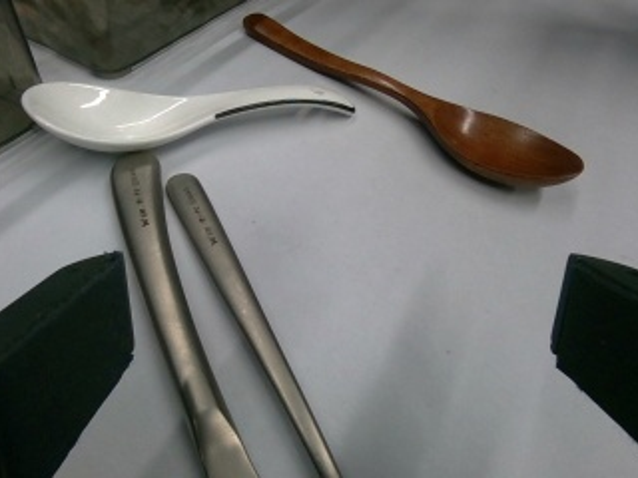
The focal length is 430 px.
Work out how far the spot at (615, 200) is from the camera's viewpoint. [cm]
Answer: 20.2
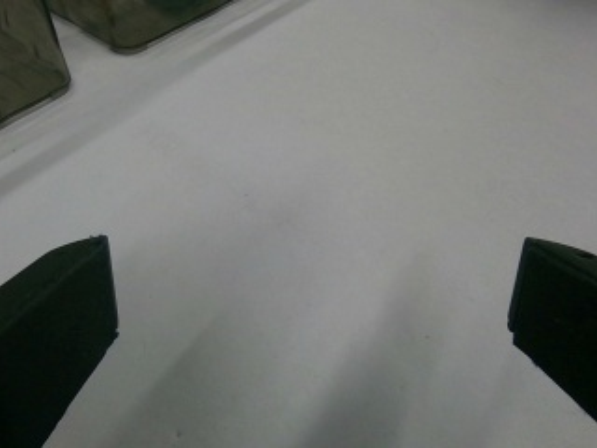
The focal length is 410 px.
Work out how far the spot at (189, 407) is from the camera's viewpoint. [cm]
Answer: 11.0
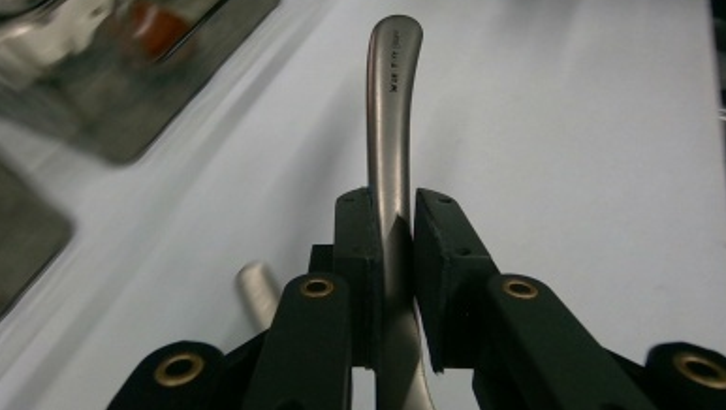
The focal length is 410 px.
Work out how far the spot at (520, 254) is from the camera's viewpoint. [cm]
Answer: 17.5
